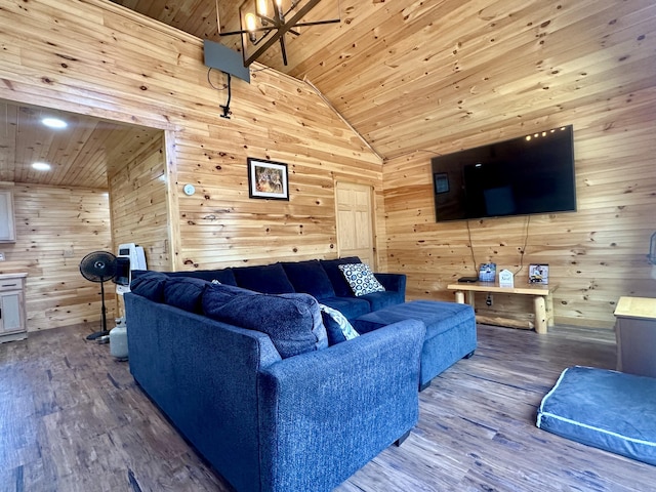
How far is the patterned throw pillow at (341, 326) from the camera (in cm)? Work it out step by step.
Edge pixels: (321, 303), (332, 344)
True span ≈ 18.9 cm
Span in the image = √((332 − 321)² + (344 − 303)²) = 42 px
Focal length ≈ 320 px
Depth = focal length × true span ÷ span in the image = 320 × 18.9 ÷ 42 = 144.0 cm
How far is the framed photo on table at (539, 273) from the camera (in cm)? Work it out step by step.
Edge pixels: (538, 264), (539, 284)
True span ≈ 23.2 cm
Span in the image = √((539 − 538)² + (284 − 264)²) = 20 px
Depth = focal length × true span ÷ span in the image = 320 × 23.2 ÷ 20 = 371.2 cm
